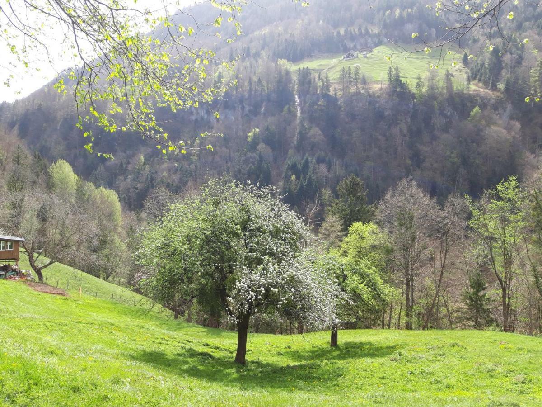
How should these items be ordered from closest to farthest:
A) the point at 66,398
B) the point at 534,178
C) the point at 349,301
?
the point at 66,398 → the point at 349,301 → the point at 534,178

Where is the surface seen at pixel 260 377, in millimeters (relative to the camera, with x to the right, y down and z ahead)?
(-496, 8499, 16625)

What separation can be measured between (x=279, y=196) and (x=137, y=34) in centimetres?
1437

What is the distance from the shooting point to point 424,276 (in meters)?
41.4

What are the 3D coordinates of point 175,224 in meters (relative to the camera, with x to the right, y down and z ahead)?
(-5.67, 1.25, 20.22)

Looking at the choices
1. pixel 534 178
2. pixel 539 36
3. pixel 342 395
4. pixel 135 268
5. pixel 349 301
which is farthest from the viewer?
pixel 135 268

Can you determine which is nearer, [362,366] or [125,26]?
[125,26]

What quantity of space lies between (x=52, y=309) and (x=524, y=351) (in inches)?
1329

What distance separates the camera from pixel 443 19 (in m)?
6.60

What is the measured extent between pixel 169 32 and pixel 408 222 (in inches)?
1445

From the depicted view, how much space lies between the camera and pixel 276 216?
21.4 meters

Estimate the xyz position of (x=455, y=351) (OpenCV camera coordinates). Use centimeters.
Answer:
(1145, 917, 2119)

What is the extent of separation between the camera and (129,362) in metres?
12.6

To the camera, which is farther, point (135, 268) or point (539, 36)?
point (135, 268)

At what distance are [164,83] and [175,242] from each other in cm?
1193

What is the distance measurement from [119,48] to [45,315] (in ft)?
76.6

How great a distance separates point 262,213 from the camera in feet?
65.0

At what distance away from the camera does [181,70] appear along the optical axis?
8.58 m

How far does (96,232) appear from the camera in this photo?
159 feet

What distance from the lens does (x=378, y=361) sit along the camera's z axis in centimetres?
2005

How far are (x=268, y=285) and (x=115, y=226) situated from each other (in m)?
71.5

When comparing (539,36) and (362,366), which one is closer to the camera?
(362,366)

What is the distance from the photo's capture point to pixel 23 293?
2930 cm
